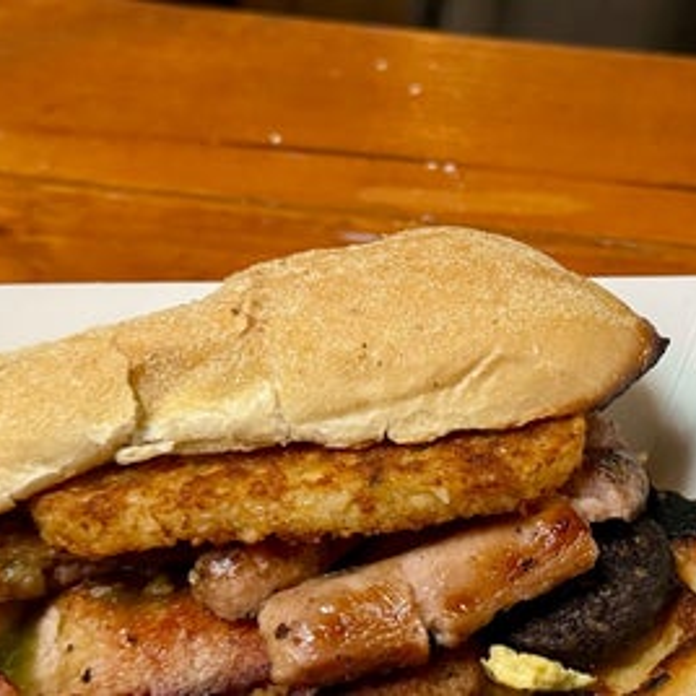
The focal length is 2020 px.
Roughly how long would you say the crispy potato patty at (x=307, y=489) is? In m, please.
Around 0.109m
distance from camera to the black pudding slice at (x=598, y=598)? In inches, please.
Around 16.0in
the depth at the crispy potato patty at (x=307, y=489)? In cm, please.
Around 40.0cm
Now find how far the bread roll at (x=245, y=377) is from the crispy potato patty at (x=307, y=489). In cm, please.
Around 2.6cm
